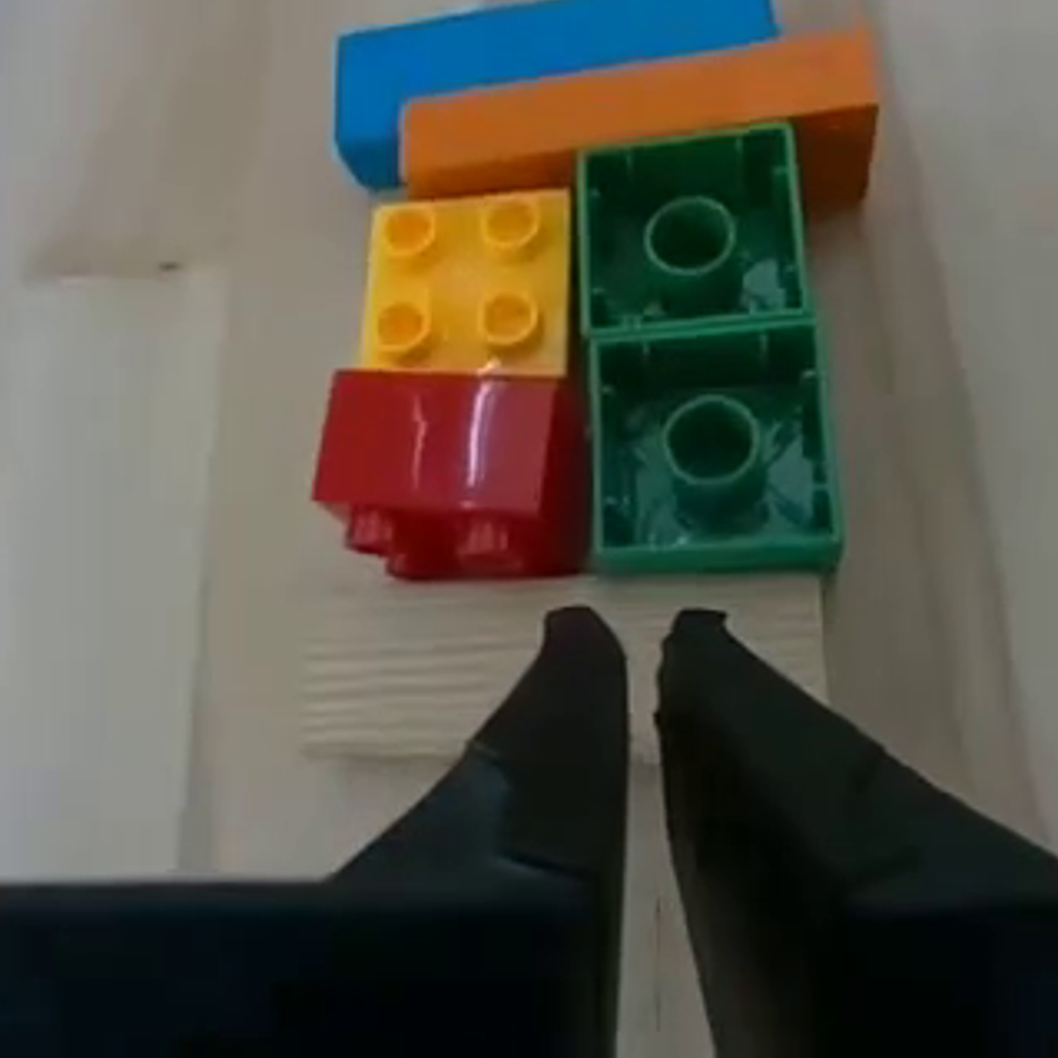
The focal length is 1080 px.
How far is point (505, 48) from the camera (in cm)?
18.0
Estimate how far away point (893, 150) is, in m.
0.18
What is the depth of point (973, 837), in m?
0.06
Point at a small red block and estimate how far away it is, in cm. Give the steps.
Pixel: (452, 456)
Edges: (317, 471), (589, 481)
Span in pixels = sqrt((589 - 317)^2 + (481 - 471)^2) = 272 px
Real span: about 3.7 cm
Depth = focal length * real span / span in pixels = 1080 * 3.7 / 272 = 14.7 cm
